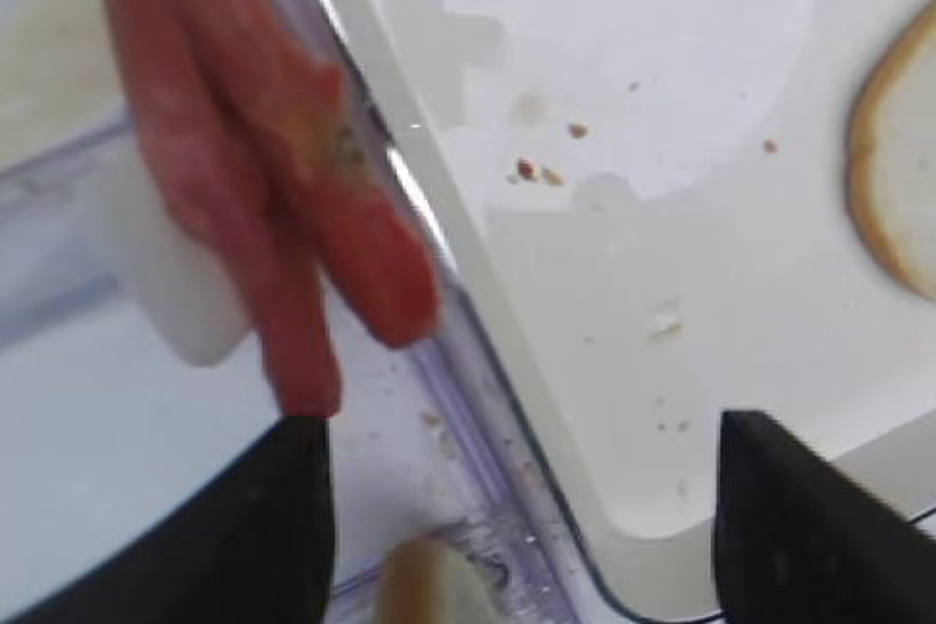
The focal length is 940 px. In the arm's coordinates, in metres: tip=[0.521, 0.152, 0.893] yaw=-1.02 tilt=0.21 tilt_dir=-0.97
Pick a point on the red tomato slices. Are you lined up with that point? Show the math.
Red tomato slices: pixel (247, 212)
Spot straight below the gripper: (428, 230)
Error right in the image ≈ -0.035 m
Error up in the image ≈ 0.019 m
Image right, in the arm's axes = (cos(yaw), sin(yaw)) = (cos(-1.02), sin(-1.02)) = (0.523, -0.852)
Image up, in the arm's axes = (-sin(yaw), cos(yaw)) = (0.852, 0.523)
Move = error right × image right + error up × image up = -0.035 × (0.523, -0.852) + 0.019 × (0.852, 0.523) = (-0.002, 0.040) m
Goal = tip + move = (0.521, 0.152) + (-0.002, 0.040) = (0.519, 0.192) m
Length of the move = √((-0.002)² + 0.040²) = 0.040 m
Lined up (within 0.02 m)? 0.040 ≥ 0.02, so no
